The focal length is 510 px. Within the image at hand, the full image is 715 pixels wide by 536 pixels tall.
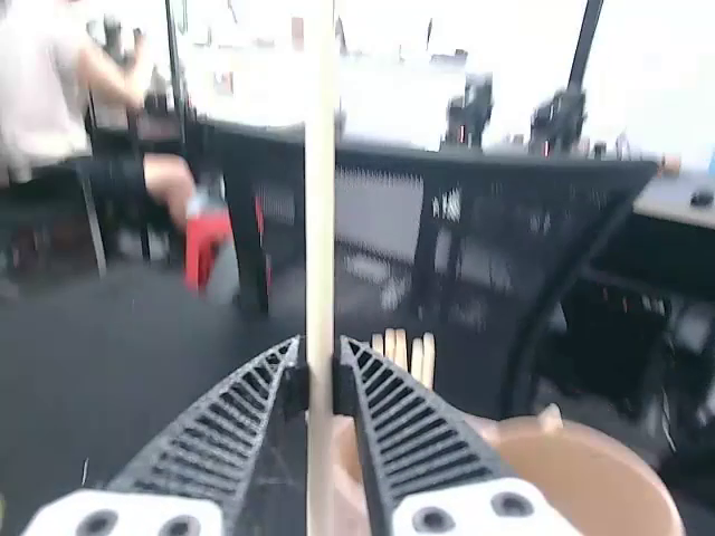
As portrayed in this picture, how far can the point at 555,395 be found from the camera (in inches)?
66.94

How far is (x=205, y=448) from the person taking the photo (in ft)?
0.289

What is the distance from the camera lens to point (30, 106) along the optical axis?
1.637 metres

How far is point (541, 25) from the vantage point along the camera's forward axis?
1.923 m

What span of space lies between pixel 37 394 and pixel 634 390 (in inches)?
67.08

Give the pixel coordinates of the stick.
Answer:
(320, 222)

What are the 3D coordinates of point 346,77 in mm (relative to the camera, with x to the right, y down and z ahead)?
(-20, -908, 2500)

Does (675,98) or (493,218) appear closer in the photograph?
(493,218)

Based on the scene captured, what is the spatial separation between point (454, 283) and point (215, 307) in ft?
0.918

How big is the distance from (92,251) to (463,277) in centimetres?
185.1

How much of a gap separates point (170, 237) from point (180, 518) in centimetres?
228.2

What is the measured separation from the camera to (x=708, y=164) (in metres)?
1.672

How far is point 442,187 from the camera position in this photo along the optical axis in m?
0.477

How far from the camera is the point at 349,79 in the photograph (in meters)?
2.495

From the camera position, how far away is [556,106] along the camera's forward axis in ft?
3.571

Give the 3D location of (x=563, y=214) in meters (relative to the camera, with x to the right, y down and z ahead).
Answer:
(0.217, -0.048, 0.519)

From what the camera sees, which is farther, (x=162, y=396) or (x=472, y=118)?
(x=472, y=118)

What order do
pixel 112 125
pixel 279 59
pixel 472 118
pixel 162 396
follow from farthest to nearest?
pixel 279 59 → pixel 112 125 → pixel 472 118 → pixel 162 396
